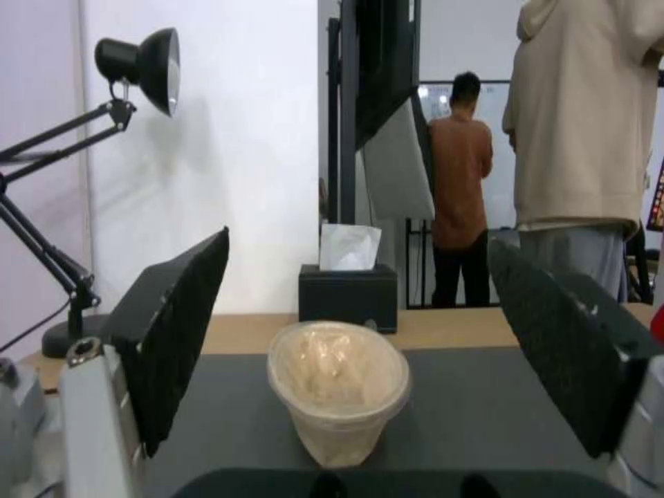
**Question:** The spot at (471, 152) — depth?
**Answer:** 223.4 cm

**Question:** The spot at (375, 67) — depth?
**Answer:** 89.3 cm

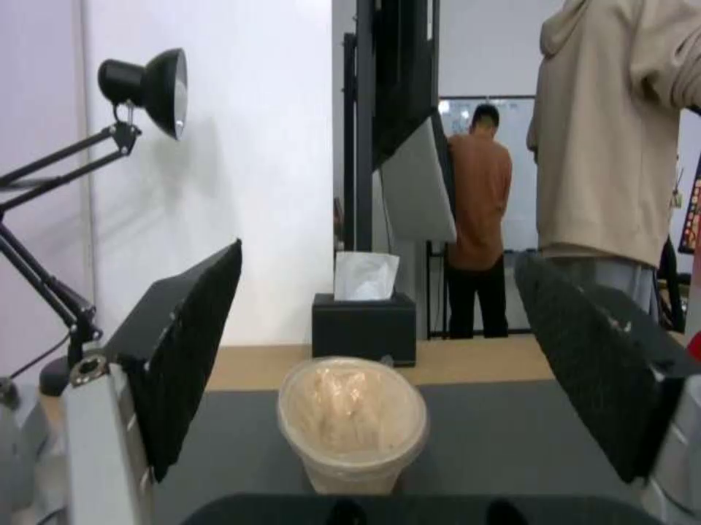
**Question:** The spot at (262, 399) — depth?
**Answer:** 55.4 cm

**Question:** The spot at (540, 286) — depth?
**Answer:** 11.9 cm

